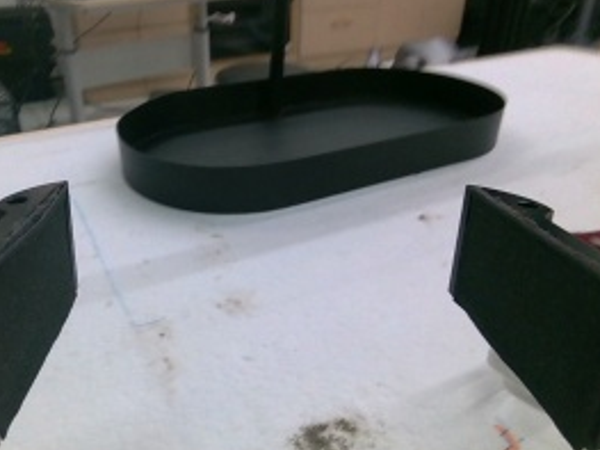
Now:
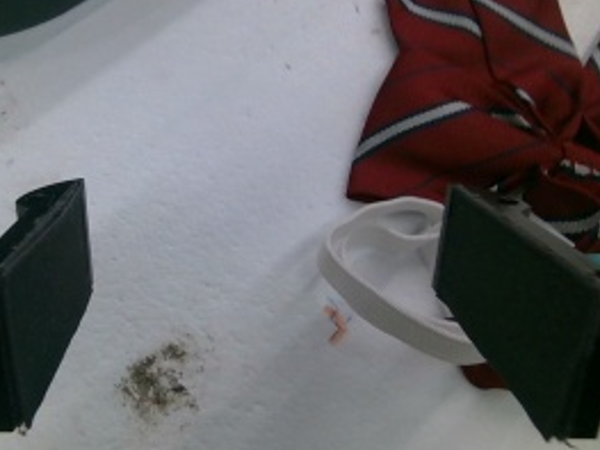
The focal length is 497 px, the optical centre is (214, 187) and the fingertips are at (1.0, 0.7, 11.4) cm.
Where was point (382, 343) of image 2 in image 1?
out of view
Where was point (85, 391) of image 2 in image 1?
[258, 437]
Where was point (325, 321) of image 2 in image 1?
[495, 436]
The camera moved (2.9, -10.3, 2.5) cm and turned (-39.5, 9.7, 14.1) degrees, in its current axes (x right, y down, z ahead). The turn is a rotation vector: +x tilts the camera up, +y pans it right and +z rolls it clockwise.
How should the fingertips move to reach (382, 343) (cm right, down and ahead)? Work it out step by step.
Match in image 1: out of view, so can't triangulate
Depth: about 14.9 cm
Right of the camera = (x - centre x) * depth / focal length = (382 - 214) * 14.9 / 497 = 5.0 cm
Down from the camera = (y - centre y) * depth / focal length = (343 - 187) * 14.9 / 497 = 4.7 cm
Offset = (right, down, depth) - fingertips = (5.0, 4.7, 14.9) - (1.0, 0.7, 11.4) = (4.0, 4.0, 3.5) cm
Between the fingers? no
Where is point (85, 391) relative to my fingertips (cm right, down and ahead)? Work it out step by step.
Match in image 1: (258, 437)
Lens distortion: small
Corrected for the turn = (258, 437) rotated by (39.5, -9.7, -14.1) degrees = (184, 70)
Parallax in y = 70 - 391 = -321 px
Pixels from centre = 70 - 187 = -117 px
Depth = (focal length * move down - pixels from centre * move ahead) / parallax = (497 * (-10.3) - (-117) * 2.5) / (-321) = (-5119.1 - (-292.5)) / (-321) = -4826.6 / (-321) = 15.0 cm
Right of the camera = (x - centre x) * depth / focal length = (85 - 214) * 15.0 / 497 = -3.9 cm
Down from the camera = (y - centre y) * depth / focal length = (391 - 187) * 15.0 / 497 = 6.2 cm
Offset = (right, down, depth) - fingertips = (-3.9, 6.2, 15.0) - (1.0, 0.7, 11.4) = (-4.9, 5.5, 3.6) cm
Between the fingers? no
